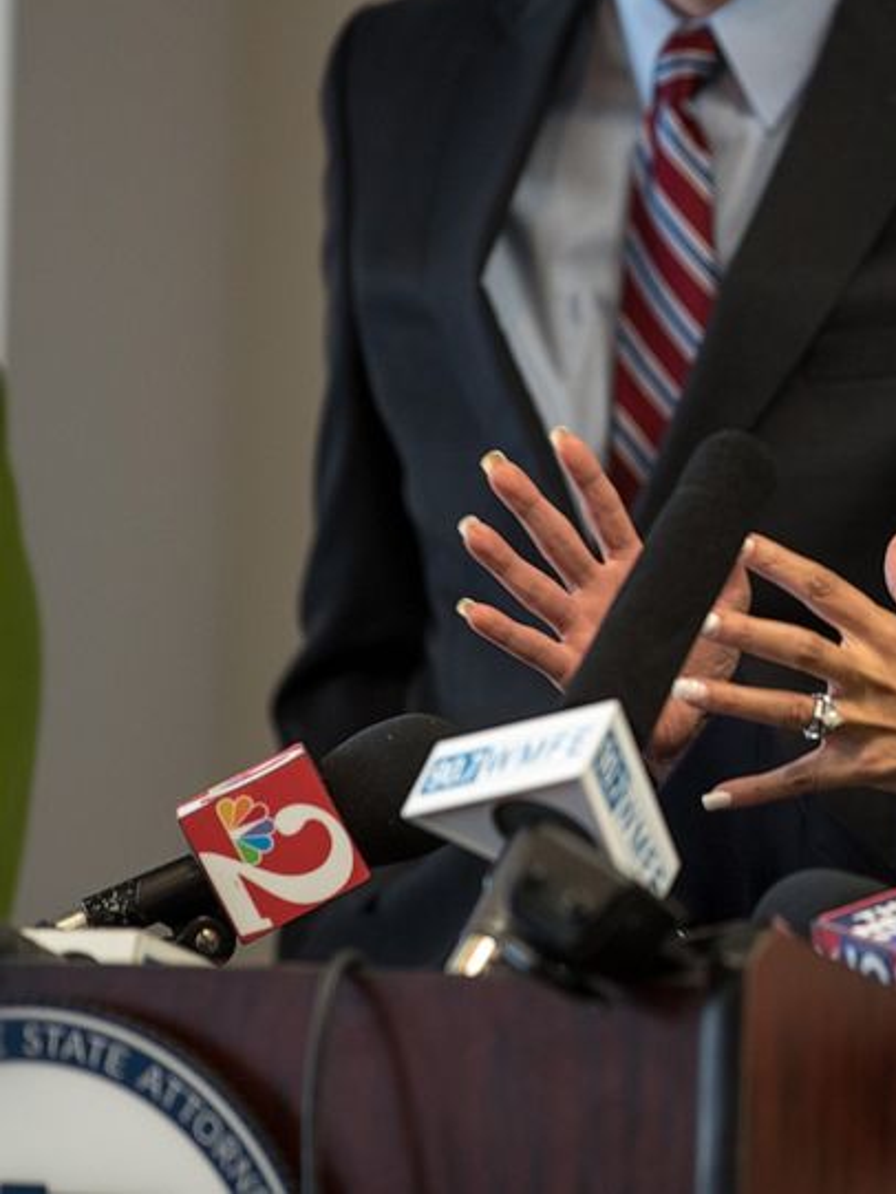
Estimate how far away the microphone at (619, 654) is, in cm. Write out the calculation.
Opposite edges: (738, 432), (633, 878)
Real size across the line of sight ≈ 17.3 cm
Size in pixels = √((738 - 633)² + (878 - 432)²) = 458 px
Focal length ≈ 9600 px
Distance from the camera = focal length × real size / size in pixels = 9600 × 17.3 / 458 = 362.6 cm
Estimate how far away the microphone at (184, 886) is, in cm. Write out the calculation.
Opposite edges: (70, 927), (438, 717)
Real size across the line of sight ≈ 16.9 cm
Size in pixels = √((438 - 70)² + (927 - 717)²) = 424 px
Distance from the camera = focal length × real size / size in pixels = 9600 × 16.9 / 424 = 382.6 cm
